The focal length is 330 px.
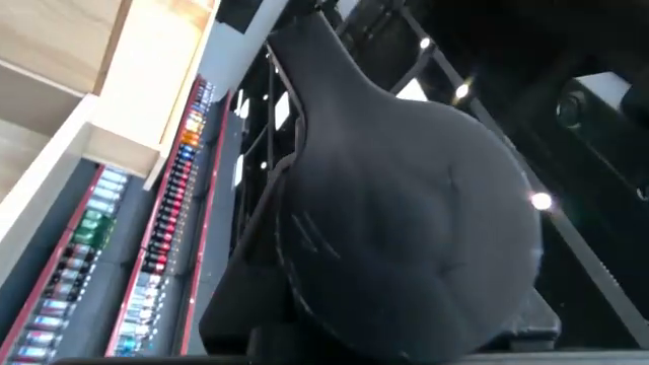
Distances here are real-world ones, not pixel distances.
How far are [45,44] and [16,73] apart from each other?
9.2 centimetres

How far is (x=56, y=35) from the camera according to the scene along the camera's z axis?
2.118ft

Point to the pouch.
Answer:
[407, 223]

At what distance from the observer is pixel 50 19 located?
626 mm

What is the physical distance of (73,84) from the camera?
71.3 centimetres

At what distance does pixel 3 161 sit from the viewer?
66.7 centimetres

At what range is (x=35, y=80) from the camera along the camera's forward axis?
26.95 inches

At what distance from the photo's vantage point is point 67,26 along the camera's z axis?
63.8cm

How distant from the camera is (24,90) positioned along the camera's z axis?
27.32 inches

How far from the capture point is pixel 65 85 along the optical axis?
27.99 inches

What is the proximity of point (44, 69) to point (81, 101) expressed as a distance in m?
0.096

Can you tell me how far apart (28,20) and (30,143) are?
259 mm

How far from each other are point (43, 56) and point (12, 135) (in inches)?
7.91

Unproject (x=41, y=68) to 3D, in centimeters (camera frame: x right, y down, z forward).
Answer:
(-58.8, -23.4, 68.0)

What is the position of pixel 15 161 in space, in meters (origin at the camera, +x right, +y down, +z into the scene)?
(-0.640, -0.038, 0.677)
